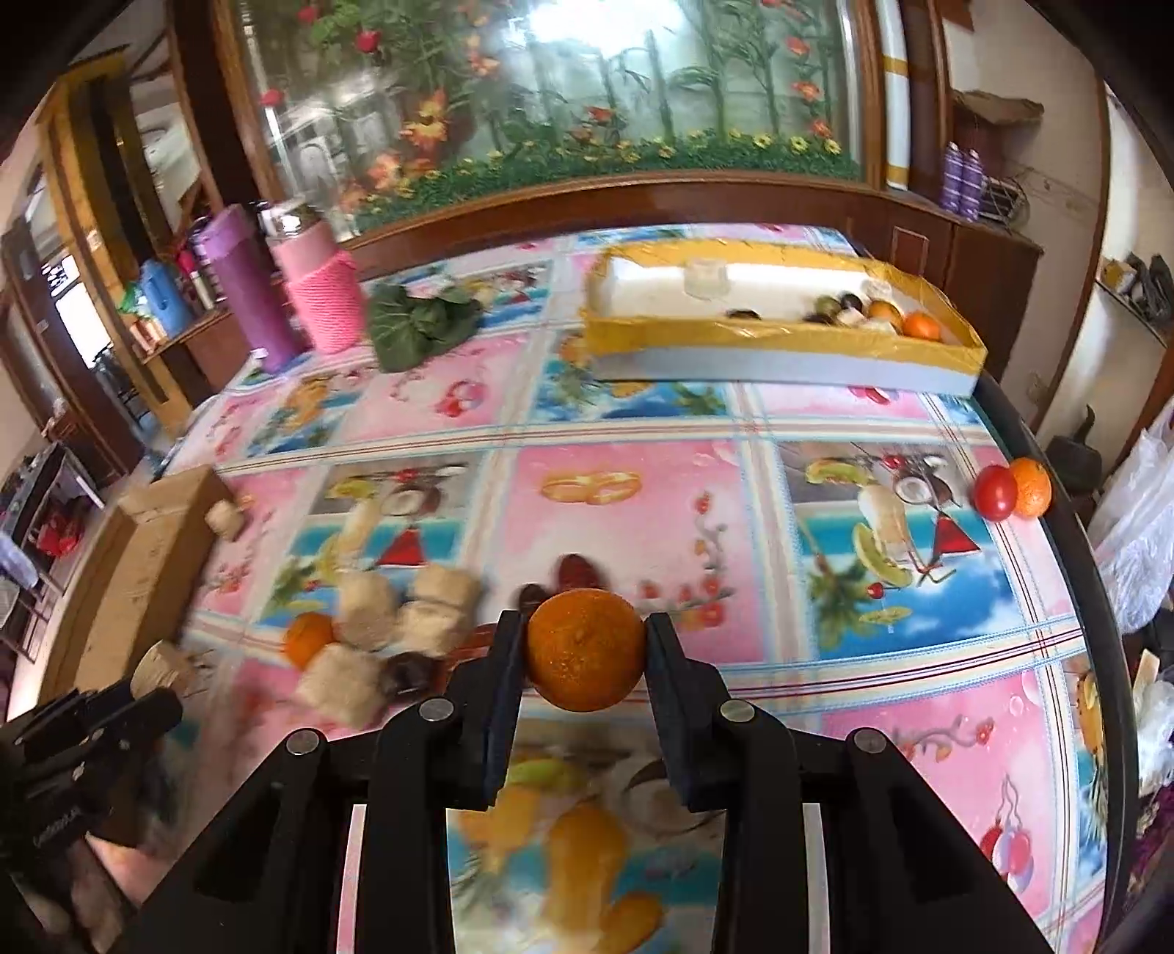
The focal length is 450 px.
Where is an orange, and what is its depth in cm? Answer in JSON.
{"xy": [585, 650], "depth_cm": 10.1}
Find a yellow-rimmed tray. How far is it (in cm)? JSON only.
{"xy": [771, 351], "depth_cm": 24.6}
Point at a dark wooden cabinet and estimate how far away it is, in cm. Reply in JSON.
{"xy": [661, 210], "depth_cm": 98.4}
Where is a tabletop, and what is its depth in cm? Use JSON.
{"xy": [624, 507], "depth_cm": 22.3}
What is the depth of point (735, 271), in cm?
35.8
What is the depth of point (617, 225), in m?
1.035
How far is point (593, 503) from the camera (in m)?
0.227
